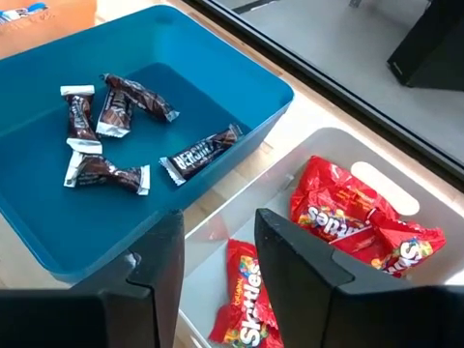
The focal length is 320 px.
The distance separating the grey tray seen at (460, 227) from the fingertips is 208 mm.
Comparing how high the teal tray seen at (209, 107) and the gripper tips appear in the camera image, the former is higher.
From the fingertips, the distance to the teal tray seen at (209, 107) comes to 264 mm.
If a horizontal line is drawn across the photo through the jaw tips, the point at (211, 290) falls below it.
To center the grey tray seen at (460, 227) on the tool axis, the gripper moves 175 mm to the right and 58 mm down.
